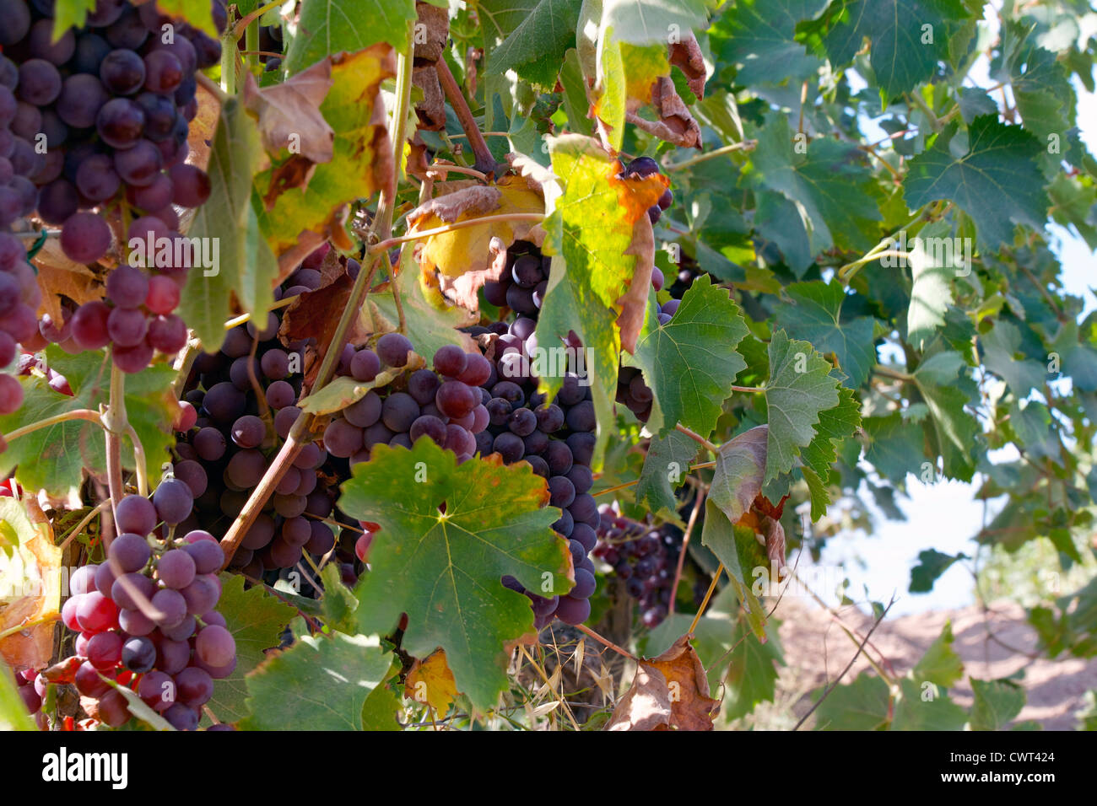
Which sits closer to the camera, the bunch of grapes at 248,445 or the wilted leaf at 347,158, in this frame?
The wilted leaf.
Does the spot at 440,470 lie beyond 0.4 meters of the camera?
Yes.
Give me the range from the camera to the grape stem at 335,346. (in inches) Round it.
34 inches.
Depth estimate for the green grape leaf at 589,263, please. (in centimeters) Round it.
86 centimeters.
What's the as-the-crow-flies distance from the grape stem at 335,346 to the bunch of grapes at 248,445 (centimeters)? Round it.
11 centimeters.
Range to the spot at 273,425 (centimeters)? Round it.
94 centimeters.
